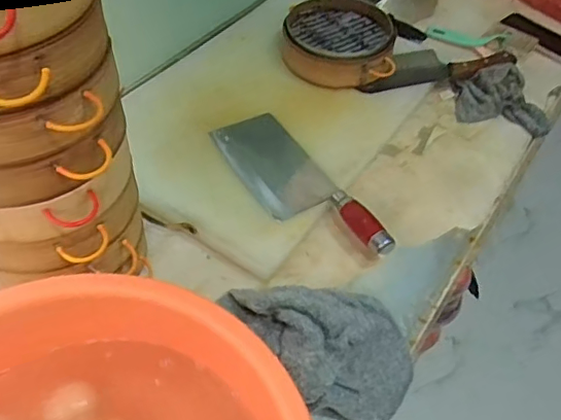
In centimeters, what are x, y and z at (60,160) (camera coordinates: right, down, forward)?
(-17.9, -4.0, 46.2)

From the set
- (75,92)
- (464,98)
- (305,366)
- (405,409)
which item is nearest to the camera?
(75,92)

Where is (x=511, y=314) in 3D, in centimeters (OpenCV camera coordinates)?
(59.2, 26.8, 146.8)

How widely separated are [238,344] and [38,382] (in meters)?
0.188

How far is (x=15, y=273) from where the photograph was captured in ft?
1.735

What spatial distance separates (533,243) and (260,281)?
121.0cm

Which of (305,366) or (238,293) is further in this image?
(238,293)

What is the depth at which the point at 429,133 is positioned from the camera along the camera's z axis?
85.2 cm

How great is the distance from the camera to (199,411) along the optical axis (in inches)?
19.19

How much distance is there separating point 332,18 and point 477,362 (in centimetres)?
95.3

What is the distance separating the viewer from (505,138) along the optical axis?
0.852 metres

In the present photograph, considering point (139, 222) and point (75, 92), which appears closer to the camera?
point (75, 92)

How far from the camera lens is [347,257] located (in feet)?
2.279

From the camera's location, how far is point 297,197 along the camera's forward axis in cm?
72.5

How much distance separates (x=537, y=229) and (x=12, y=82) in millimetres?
1582

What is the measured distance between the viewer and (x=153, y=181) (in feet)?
2.434

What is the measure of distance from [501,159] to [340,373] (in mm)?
427

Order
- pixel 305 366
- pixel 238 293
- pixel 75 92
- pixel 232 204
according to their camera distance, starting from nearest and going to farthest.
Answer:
pixel 75 92
pixel 305 366
pixel 238 293
pixel 232 204

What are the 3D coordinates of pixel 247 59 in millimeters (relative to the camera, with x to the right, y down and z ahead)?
(-52, -240, 906)

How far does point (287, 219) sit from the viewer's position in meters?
0.704

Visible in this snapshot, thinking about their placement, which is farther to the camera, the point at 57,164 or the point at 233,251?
the point at 233,251

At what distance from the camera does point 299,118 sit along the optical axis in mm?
822

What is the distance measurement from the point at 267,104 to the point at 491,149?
336 millimetres
